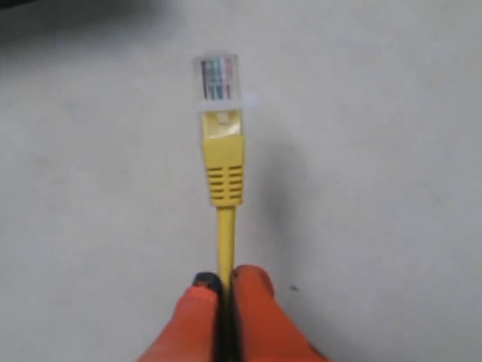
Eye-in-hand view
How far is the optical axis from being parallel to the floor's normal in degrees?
roughly 10 degrees
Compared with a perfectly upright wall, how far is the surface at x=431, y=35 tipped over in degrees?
roughly 90 degrees
